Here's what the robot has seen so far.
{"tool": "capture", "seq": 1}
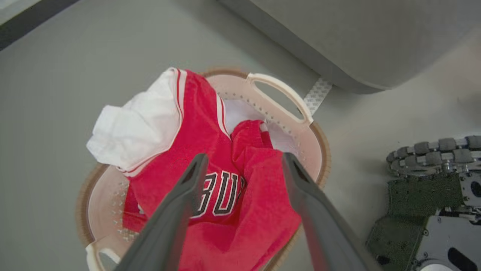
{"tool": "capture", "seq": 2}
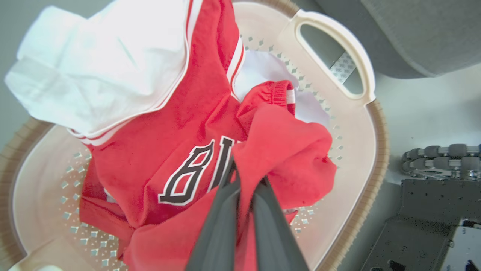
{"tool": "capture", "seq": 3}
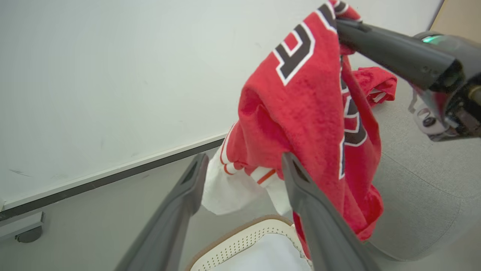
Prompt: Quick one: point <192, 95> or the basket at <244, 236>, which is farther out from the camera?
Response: point <192, 95>

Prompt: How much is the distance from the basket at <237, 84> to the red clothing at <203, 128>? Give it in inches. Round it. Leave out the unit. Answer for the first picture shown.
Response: 4

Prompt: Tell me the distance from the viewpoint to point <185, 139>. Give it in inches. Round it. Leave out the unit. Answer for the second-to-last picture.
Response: 7

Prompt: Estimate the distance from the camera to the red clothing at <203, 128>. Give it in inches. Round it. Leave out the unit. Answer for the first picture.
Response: 10

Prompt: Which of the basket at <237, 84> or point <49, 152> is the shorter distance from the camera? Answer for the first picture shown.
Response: basket at <237, 84>

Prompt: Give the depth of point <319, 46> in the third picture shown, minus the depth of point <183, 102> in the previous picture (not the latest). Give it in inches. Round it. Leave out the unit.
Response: -2

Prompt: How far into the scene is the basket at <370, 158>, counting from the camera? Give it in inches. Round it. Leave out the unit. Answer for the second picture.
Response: 7

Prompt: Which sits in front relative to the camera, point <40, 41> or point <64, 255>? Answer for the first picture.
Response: point <64, 255>

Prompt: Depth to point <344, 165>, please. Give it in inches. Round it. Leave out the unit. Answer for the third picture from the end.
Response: 16

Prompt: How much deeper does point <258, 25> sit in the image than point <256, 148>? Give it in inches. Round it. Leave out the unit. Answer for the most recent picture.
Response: 21

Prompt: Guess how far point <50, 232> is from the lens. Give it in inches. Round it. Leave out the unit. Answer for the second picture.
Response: 5

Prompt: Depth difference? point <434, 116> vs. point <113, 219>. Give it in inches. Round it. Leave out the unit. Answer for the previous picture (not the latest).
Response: 10

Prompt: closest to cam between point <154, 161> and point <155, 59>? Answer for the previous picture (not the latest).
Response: point <155, 59>

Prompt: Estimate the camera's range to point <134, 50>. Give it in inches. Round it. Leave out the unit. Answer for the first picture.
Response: 17

